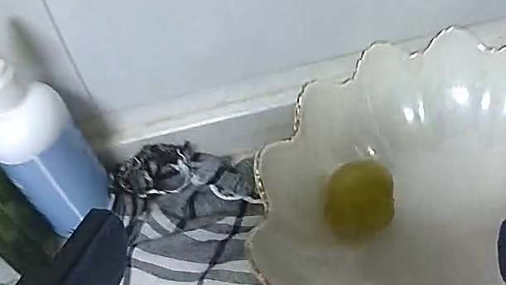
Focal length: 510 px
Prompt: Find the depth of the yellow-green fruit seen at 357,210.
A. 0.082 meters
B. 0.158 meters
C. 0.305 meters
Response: C

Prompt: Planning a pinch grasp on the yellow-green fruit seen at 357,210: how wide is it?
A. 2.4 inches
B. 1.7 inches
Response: B

